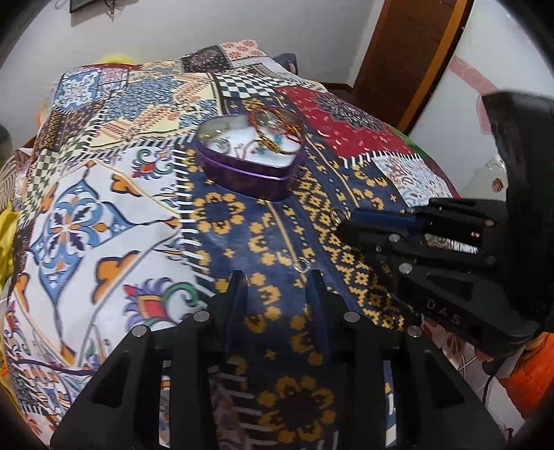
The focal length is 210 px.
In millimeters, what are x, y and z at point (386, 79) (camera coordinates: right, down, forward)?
(948, -1249, 1358)

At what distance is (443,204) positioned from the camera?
0.121 meters

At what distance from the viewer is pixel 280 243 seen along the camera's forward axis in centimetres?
14.6

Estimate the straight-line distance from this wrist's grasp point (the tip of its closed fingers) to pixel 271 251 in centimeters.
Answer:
2.1

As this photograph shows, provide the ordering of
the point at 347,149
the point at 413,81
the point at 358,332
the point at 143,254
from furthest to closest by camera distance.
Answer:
the point at 413,81
the point at 347,149
the point at 143,254
the point at 358,332

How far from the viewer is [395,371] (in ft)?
0.167

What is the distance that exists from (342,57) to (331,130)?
6.457ft

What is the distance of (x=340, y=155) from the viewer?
0.686 ft

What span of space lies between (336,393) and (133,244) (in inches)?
5.91

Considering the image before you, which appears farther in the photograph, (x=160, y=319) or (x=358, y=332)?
(x=160, y=319)

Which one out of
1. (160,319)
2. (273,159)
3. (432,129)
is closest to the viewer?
(160,319)

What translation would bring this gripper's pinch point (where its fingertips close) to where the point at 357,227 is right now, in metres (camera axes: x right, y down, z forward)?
(0.053, -0.032, 0.004)

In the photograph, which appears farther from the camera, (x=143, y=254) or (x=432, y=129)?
(x=432, y=129)

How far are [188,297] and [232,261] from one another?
4.1cm

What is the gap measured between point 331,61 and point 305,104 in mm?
1845

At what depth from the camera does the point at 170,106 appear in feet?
0.710

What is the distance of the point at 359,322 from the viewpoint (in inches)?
2.72

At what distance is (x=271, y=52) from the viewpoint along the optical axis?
3.932ft

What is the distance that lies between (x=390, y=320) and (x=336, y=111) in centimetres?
25.9

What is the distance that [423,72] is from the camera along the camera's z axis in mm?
1026

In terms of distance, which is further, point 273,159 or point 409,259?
point 273,159

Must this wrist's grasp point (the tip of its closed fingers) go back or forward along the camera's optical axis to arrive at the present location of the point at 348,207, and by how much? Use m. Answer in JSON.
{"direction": "forward", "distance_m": 0.037}

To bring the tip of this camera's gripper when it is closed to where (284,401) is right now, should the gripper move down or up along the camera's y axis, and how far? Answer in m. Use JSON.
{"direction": "down", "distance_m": 0.054}

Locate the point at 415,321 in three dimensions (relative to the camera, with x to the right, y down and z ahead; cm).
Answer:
(9.5, 6.8, 11.4)

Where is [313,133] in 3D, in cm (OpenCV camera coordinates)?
(4.0, -10.1, 22.5)

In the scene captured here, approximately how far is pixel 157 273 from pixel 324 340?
0.093m

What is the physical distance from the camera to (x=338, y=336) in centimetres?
6.6
